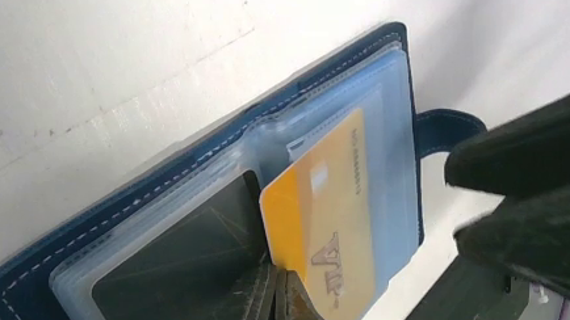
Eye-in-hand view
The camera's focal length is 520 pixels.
Mirror the photo across its vertical centre line. From the dark flat card at pixel (x=175, y=273), which way is the gold plastic credit card at pixel (x=331, y=214) now, left or right?
a: left
b: right
Answer: a: left
If some code reports x(the dark flat card at pixel (x=175, y=273)) > x(the gold plastic credit card at pixel (x=331, y=214)) for this photo, which way across the image, left or right, does its x-axis run?
a: right
b: left
Answer: b: left
If the items were numbered upward starting from the bottom of the picture, which of the gold plastic credit card at pixel (x=331, y=214) or the dark flat card at pixel (x=175, y=273) gets the larger number?
a: the gold plastic credit card
b: the dark flat card
Answer: a: the gold plastic credit card
